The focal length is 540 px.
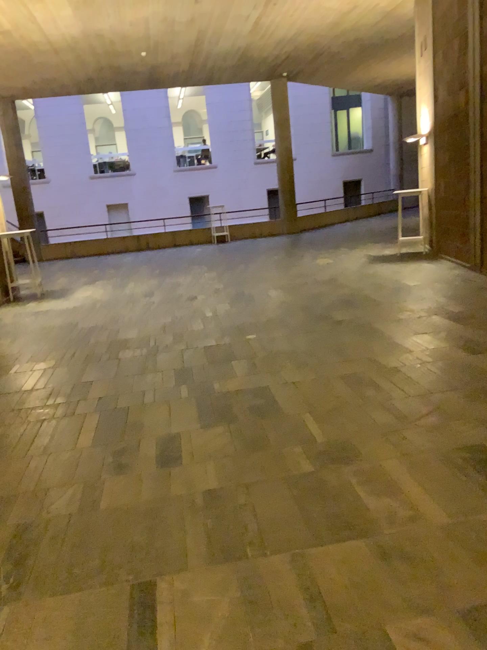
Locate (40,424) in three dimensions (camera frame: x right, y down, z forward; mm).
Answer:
(-1437, 755, 3846)

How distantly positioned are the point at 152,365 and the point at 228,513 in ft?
8.24

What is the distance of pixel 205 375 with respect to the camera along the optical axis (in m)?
4.50

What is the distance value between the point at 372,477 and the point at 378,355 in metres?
1.91

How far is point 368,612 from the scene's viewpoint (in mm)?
1880

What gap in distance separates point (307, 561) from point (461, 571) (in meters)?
0.58

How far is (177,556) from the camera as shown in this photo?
2275 millimetres

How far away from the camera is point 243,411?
373 cm

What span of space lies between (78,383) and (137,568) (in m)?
2.65

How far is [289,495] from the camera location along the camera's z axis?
2.65m

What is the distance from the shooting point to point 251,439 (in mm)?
3305

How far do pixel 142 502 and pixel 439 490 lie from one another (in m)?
1.44

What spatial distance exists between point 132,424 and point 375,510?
1849 mm

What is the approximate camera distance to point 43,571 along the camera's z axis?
2.27 metres

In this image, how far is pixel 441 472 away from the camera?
8.87ft

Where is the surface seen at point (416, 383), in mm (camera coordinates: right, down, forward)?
(1245, 470, 3873)

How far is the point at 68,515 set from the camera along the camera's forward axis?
105 inches

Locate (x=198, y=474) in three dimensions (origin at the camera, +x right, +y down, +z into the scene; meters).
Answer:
(-0.24, 0.85, 2.93)
